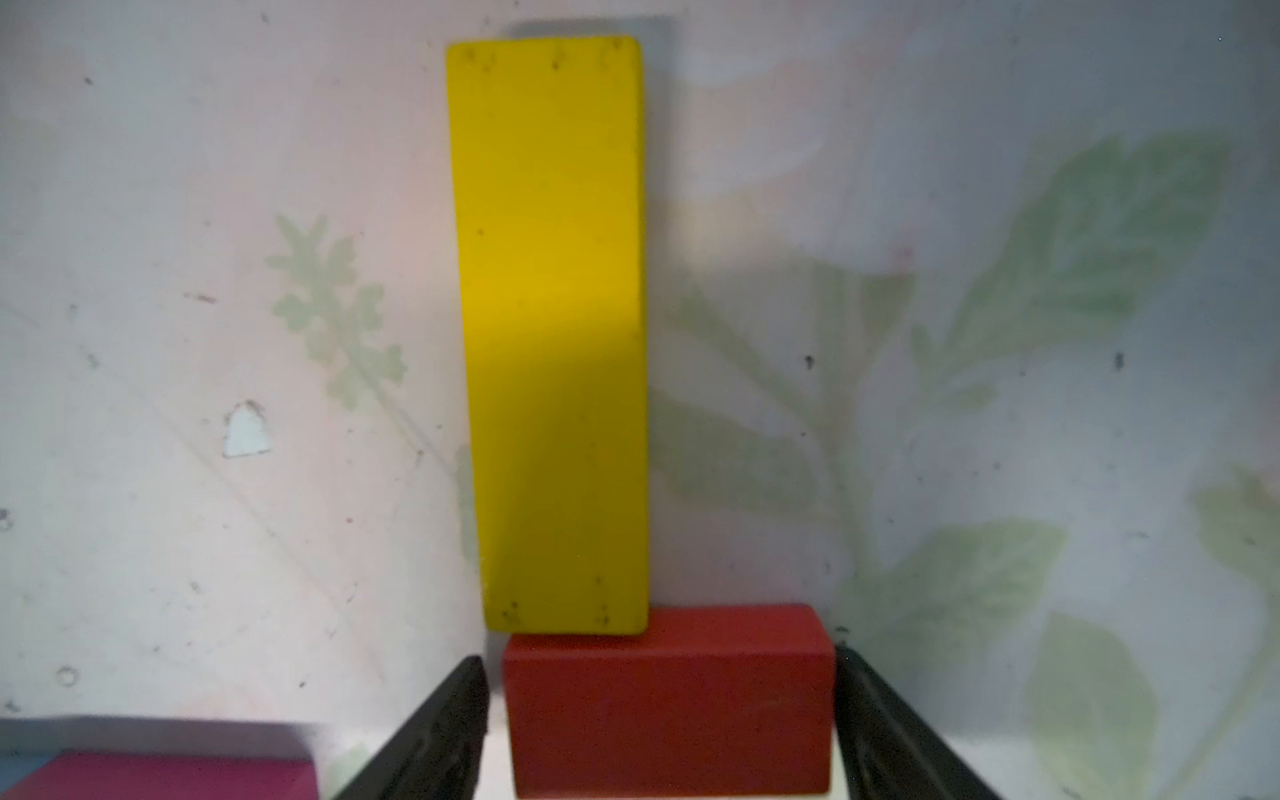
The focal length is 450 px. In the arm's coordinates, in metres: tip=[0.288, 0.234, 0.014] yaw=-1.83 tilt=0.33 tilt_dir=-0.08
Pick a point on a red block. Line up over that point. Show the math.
Red block: pixel (667, 699)
Where the gripper would land: (644, 666)
Offset right in the picture ≈ 0.006 m
Offset up in the picture ≈ 0.006 m, after correcting for the viewing angle (in raw pixels, the point is below the landing spot)
Picture right, in the arm's axes = (cos(yaw), sin(yaw)) = (cos(-1.83), sin(-1.83)) = (-0.256, -0.967)
Picture up, in the arm's axes = (-sin(yaw), cos(yaw)) = (0.967, -0.256)
Move = offset right · picture right + offset up · picture up = 0.006 · (-0.256, -0.967) + 0.006 · (0.967, -0.256) = (0.004, -0.007) m
New position = tip + move = (0.288, 0.234) + (0.004, -0.007) = (0.292, 0.227) m
Length of the move = √(0.004² + (-0.007)²) = 0.008 m
Lined up already (within 0.02 m)? 0.008 < 0.02, so yes
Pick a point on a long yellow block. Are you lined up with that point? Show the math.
Long yellow block: pixel (551, 332)
Where the gripper would land: (644, 666)
Offset right in the picture ≈ -0.015 m
Offset up in the picture ≈ 0.065 m
Picture right, in the arm's axes = (cos(yaw), sin(yaw)) = (cos(-1.83), sin(-1.83)) = (-0.256, -0.967)
Picture up, in the arm's axes = (-sin(yaw), cos(yaw)) = (0.967, -0.256)
Move = offset right · picture right + offset up · picture up = -0.015 · (-0.256, -0.967) + 0.065 · (0.967, -0.256) = (0.067, -0.002) m
New position = tip + move = (0.288, 0.234) + (0.067, -0.002) = (0.355, 0.232) m
Length of the move = √(0.067² + (-0.002)²) = 0.067 m
Lined up (within 0.02 m)? 0.067 ≥ 0.02, so no
